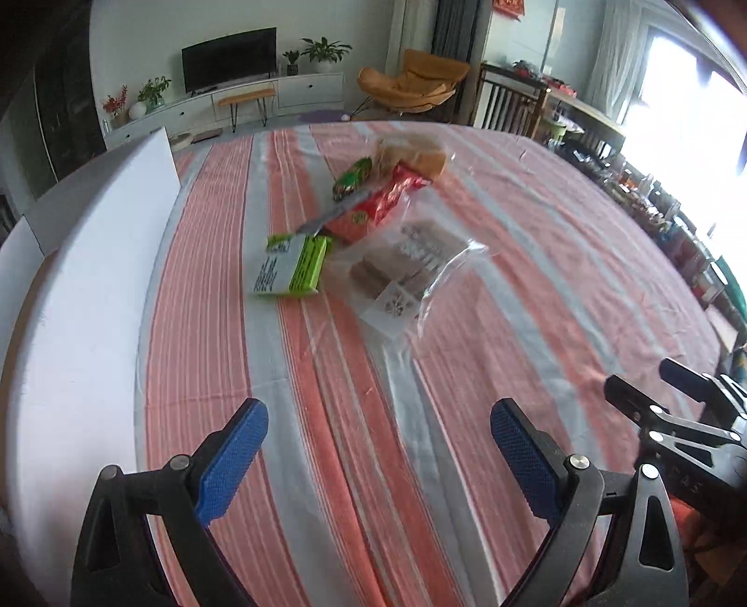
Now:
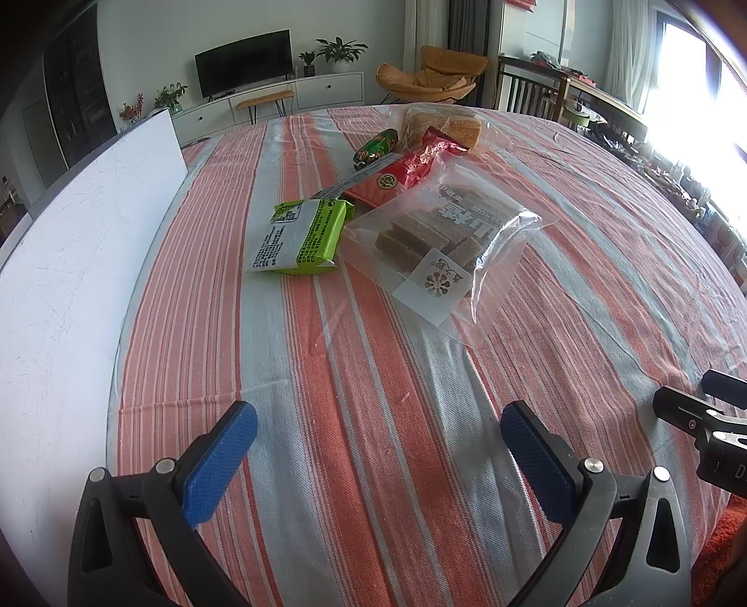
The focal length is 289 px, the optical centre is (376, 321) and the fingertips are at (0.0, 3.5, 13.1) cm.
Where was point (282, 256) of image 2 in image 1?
[277, 283]
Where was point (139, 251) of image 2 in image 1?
[145, 265]
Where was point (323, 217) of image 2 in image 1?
[308, 252]
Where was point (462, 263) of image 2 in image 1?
[414, 292]
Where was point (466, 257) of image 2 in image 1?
[417, 287]
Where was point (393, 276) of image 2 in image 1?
[361, 301]
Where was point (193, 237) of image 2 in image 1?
[196, 256]
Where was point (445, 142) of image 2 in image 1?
[411, 177]
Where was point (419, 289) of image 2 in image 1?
[380, 312]
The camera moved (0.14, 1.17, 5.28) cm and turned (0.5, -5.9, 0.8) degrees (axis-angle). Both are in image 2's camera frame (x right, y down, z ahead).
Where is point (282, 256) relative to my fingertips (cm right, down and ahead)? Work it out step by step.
Same point in image 1: (277, 283)
Lens distortion: small
Corrected for the turn = (277, 283) rotated by (-0.5, 5.9, -0.8) degrees = (309, 288)
Shift in y = 288 − 256 = 32 px
Pixels from centre = 288 − 321 = -33 px
Depth = (focal length × move down − pixels from centre × move ahead) / shift = (289 × 1.17 − (-33) × 5.28) / 32 = (338.13 − (-174.24)) / 32 = 512.37 / 32 = 16.0 cm
Right of the camera ≈ -5.5 cm
Down from the camera ≈ -3.8 cm
From the fingertips = (right, down, depth) − fingertips = (-5.5, -3.8, 16.0) − (0.0, 3.5, 13.1) = (-5.5, -7.3, 2.9) cm
Between the fingers? no
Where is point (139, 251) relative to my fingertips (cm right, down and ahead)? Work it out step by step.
Same point in image 1: (145, 265)
Lens distortion: too large to triangulate
Depth by eye ≈ 17.5 cm
Right of the camera ≈ -19.9 cm
Down from the camera ≈ -5.8 cm
From the fingertips = (right, down, depth) − fingertips = (-19.9, -5.8, 17.5) − (0.0, 3.5, 13.1) = (-19.9, -9.3, 4.4) cm
Between the fingers? no
